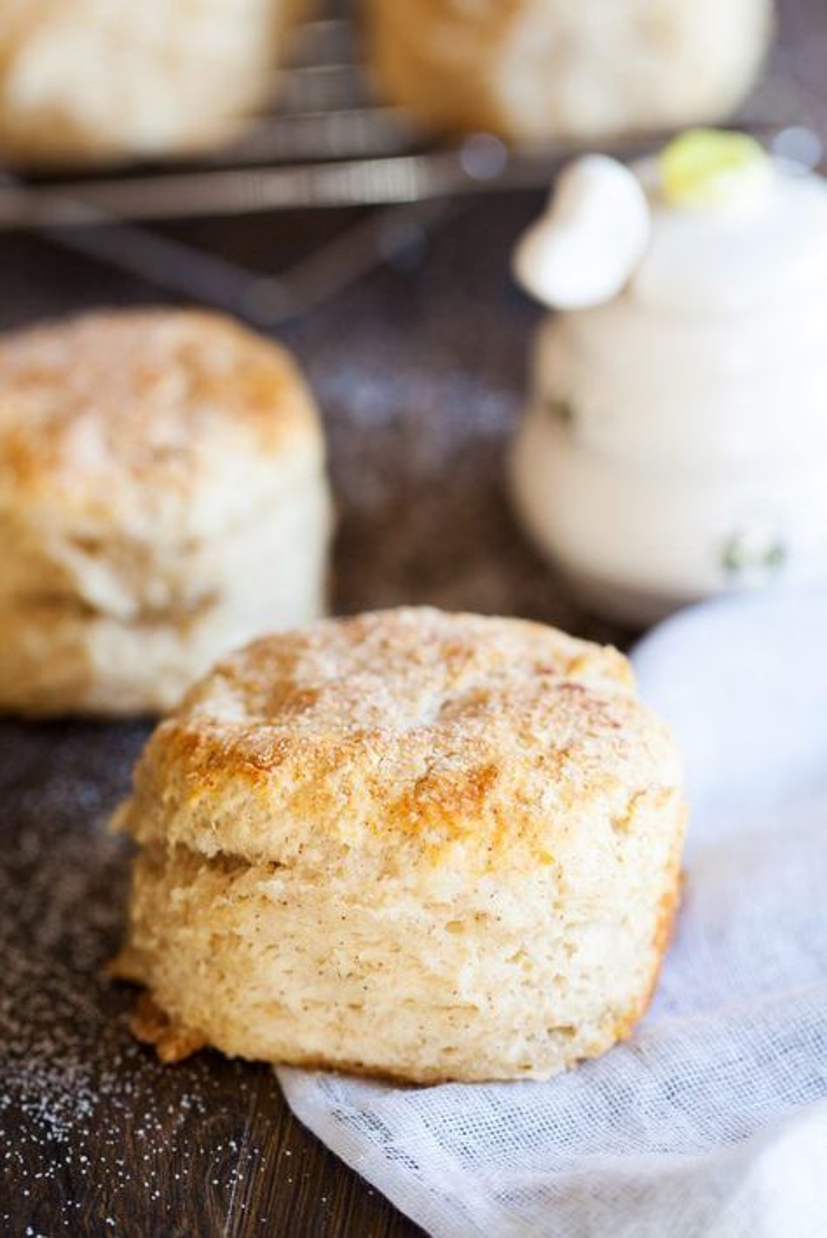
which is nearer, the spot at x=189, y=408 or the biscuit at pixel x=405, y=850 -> the biscuit at pixel x=405, y=850
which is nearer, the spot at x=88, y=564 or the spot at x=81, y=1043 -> the spot at x=81, y=1043
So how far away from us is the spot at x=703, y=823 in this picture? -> 13.4in
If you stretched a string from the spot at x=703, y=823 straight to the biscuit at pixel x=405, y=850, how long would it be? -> 2.8in
